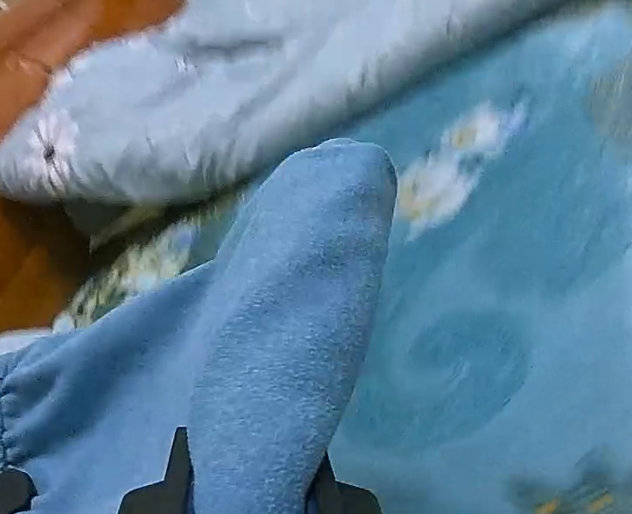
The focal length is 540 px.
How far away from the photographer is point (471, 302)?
13.63 inches

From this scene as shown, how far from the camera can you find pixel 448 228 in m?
0.42

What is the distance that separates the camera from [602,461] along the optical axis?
0.702 ft

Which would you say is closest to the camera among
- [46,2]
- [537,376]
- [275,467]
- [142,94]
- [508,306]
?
[275,467]

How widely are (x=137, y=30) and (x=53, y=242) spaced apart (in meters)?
0.78

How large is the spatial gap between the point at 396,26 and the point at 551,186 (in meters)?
0.39

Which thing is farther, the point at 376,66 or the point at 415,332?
the point at 376,66

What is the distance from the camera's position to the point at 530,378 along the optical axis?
276 millimetres

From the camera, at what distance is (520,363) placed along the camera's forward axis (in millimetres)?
287

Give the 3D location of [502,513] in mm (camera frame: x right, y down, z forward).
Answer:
(94, 121, 230)

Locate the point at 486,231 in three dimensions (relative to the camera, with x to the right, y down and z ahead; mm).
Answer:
(127, -20, 385)

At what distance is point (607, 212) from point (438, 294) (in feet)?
0.44

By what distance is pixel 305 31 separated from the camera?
2.993 ft

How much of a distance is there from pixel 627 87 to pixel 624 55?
0.06 m

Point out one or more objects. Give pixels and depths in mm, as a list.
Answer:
- blue floral bedspread (550, 299): 303 mm

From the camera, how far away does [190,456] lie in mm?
103

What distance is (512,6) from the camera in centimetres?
52.9

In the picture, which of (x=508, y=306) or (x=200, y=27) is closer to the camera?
(x=508, y=306)
